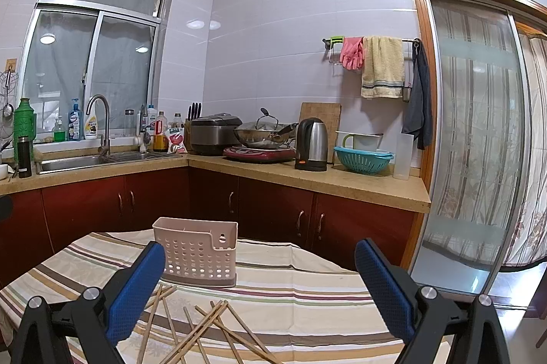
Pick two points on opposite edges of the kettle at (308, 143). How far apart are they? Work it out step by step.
True span ~ 14.3 cm
Edges: (296, 143), (328, 145)
Apparent span = sqrt((328 - 296)**2 + (145 - 143)**2) = 32 px
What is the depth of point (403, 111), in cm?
105.0
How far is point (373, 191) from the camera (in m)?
0.699
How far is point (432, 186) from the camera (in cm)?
102.8
